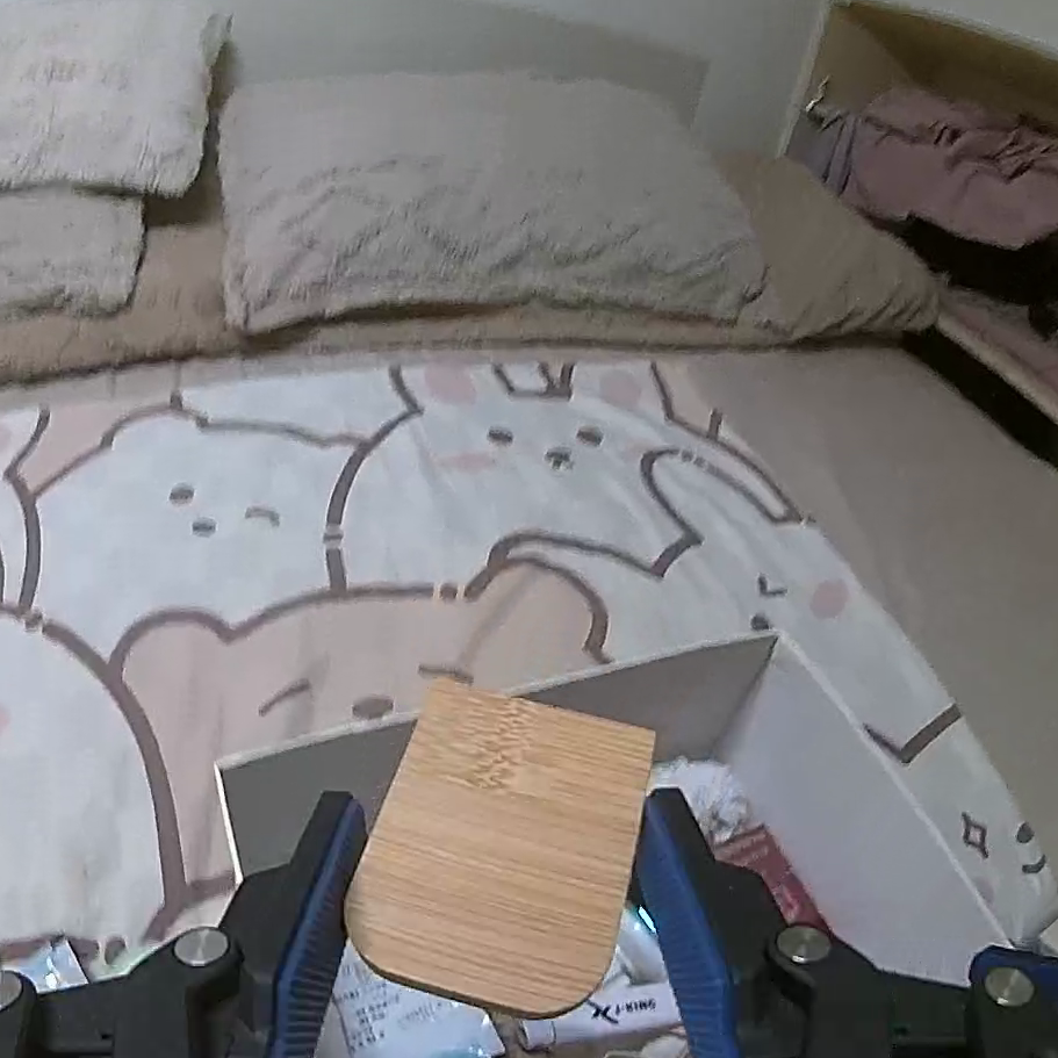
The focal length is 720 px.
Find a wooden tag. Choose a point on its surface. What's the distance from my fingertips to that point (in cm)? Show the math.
Where the fingertips would meet: at (493, 814), depth ≈ 13.1 cm
Wooden tag: at (491, 883), depth ≈ 10.8 cm
Forward = object depth - fingertip depth = 10.8 - 13.1 = -2.3 cm
Right of the fingertips ≈ 0.0 cm
Down from the fingertips ≈ 0.5 cm
Straight-line distance = √(forward² + right² + down²) = √((-2.3)² + 0.0² + 0.5²) = 2.4 cm
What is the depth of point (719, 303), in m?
0.799
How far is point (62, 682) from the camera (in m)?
0.363
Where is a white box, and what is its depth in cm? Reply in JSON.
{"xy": [749, 704], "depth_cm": 35.5}
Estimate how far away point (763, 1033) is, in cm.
6.6
